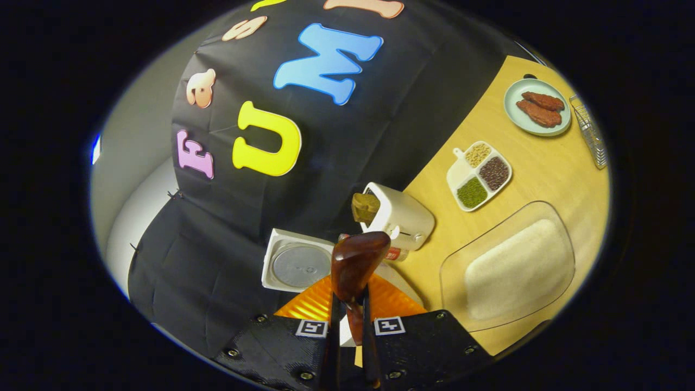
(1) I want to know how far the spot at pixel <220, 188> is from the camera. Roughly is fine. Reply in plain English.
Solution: 28 inches, roughly.
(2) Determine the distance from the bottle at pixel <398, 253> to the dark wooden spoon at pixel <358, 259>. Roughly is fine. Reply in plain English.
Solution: approx 18 inches
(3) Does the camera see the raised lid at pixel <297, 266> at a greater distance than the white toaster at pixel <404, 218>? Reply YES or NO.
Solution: YES
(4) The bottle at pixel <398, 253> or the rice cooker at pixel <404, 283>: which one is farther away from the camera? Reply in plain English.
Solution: The bottle is further away.
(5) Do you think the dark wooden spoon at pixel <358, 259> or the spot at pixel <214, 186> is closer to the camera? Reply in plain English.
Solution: The dark wooden spoon at pixel <358, 259> is closest.
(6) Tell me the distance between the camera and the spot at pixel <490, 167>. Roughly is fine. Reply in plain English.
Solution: Estimated at 12 inches.
